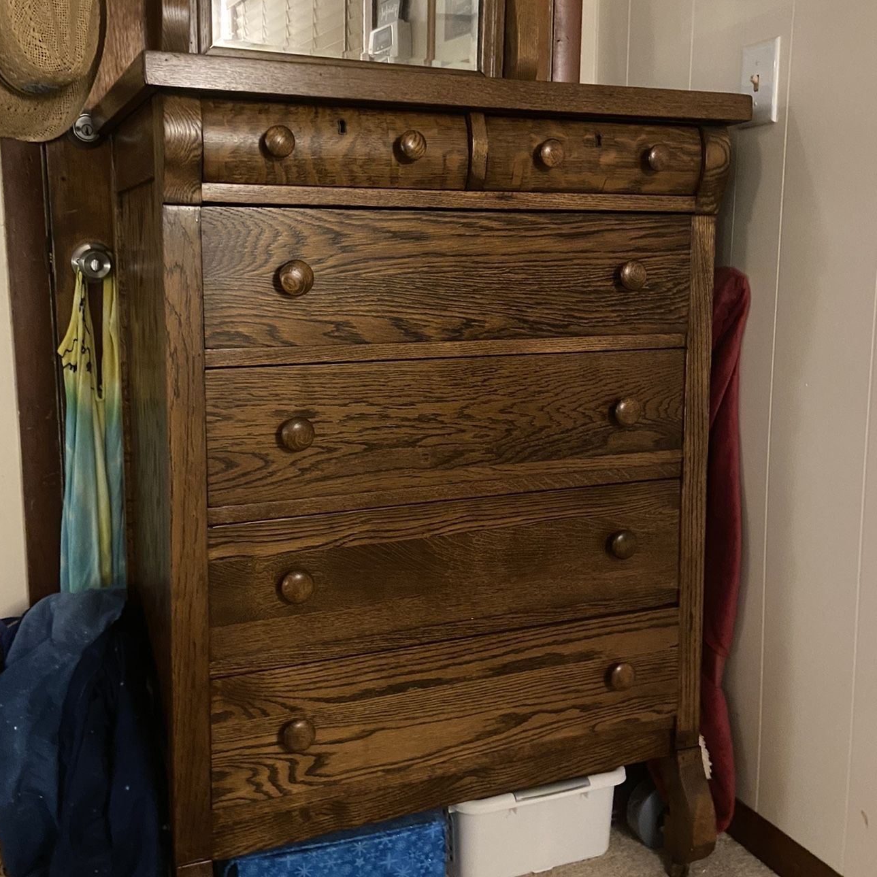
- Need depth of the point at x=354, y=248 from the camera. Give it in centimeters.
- 179.6 cm
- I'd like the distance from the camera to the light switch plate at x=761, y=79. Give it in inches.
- 79.1 in
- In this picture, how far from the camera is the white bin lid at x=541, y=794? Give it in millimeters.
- 2011 mm
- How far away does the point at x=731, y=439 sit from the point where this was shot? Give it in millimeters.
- 2085 mm
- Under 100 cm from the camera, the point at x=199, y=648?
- nope
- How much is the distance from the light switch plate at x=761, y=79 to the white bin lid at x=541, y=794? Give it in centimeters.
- 104.8 cm
